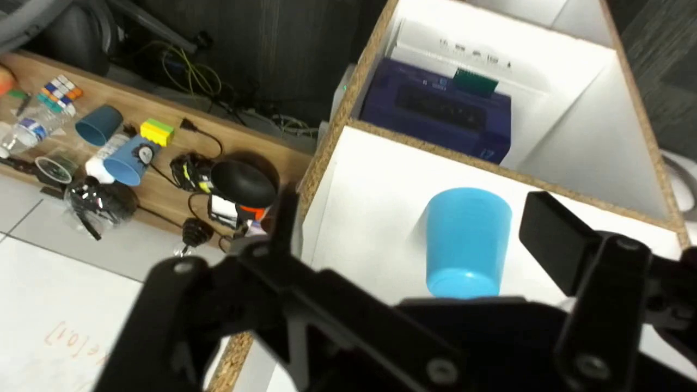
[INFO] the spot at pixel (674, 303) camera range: 11.0cm
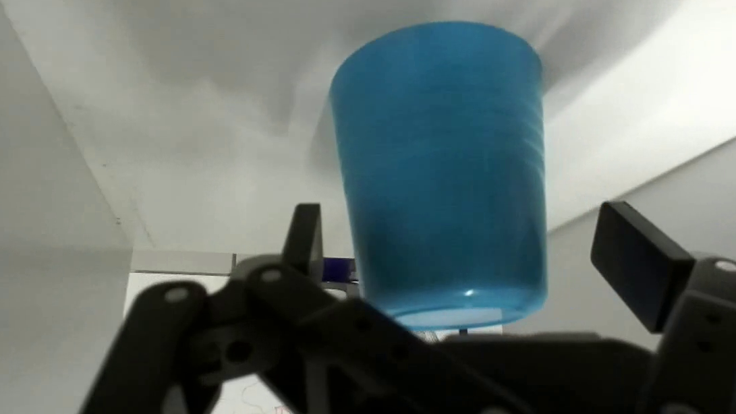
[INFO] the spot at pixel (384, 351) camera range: 8.2cm
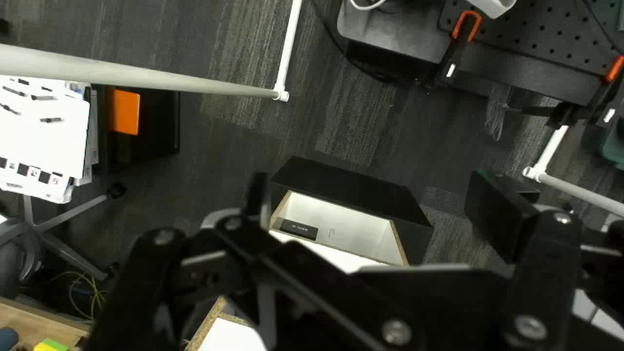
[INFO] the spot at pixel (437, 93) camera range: 148.0cm
